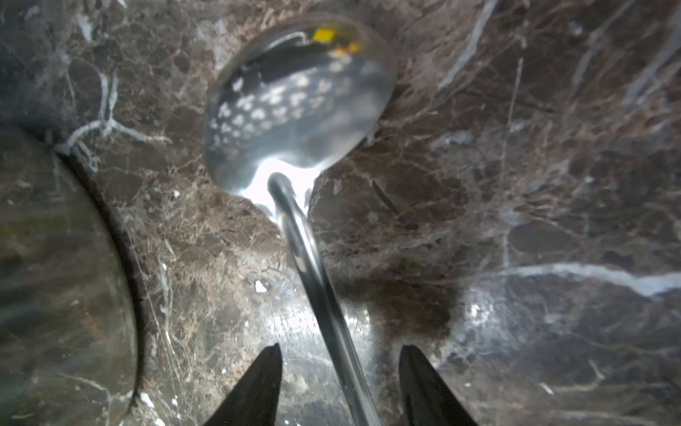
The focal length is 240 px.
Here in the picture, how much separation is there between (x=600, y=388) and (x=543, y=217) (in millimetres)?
64

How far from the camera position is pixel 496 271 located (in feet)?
0.301

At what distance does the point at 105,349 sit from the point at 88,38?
0.159 meters

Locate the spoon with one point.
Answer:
(294, 99)

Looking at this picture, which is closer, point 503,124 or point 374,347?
point 503,124

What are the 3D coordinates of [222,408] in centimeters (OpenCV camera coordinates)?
(-3.1, 4.7, 6.3)

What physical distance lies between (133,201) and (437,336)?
177 mm

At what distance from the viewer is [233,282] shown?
12.9 centimetres

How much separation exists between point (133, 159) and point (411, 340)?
17.2cm

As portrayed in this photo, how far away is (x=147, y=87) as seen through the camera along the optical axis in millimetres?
123

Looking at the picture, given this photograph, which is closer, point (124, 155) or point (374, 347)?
point (374, 347)

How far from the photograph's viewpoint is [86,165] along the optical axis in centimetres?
14.6

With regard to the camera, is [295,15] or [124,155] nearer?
[295,15]

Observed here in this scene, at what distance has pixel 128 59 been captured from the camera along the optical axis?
0.123 meters

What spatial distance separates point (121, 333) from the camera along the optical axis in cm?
14.1

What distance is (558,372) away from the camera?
0.091m

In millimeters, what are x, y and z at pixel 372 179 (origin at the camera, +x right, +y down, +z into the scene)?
(15, -15, 100)

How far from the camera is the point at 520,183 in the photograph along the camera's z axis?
3.35 inches
